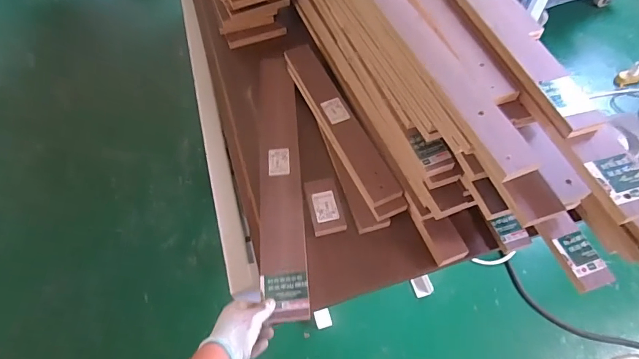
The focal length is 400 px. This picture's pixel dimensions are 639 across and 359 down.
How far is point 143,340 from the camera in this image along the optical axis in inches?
56.64

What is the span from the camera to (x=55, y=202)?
1649 mm

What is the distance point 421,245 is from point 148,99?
1423mm

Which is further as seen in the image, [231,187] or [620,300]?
[620,300]

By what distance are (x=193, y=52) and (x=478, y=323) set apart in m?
1.27

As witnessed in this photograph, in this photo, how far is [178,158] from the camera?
5.637ft

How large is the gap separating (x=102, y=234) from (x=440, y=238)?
1.34 m

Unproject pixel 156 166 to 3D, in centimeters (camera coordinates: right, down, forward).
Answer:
(-68.1, -5.3, 167.3)

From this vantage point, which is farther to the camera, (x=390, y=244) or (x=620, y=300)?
(x=620, y=300)

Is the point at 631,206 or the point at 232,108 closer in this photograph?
the point at 631,206

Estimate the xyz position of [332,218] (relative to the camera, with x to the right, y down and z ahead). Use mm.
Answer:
(24, 71, 731)

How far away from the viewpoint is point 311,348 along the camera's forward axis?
4.486 ft

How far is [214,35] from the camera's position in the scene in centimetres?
103.2

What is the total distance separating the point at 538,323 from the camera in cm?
140.6

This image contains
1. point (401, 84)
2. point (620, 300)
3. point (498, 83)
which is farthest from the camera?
point (620, 300)

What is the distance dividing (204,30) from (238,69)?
0.20 meters

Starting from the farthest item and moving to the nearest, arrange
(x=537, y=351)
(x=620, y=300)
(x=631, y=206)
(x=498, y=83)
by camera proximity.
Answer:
(x=620, y=300) → (x=537, y=351) → (x=498, y=83) → (x=631, y=206)

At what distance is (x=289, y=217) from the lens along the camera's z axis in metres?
0.73

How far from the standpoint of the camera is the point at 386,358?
52.47 inches

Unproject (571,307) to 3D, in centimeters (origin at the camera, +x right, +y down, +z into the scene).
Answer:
(90.7, 46.1, 144.2)

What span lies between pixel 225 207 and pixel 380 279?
13.19 inches

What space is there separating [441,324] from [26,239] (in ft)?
5.42

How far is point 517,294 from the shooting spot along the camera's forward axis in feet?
4.80
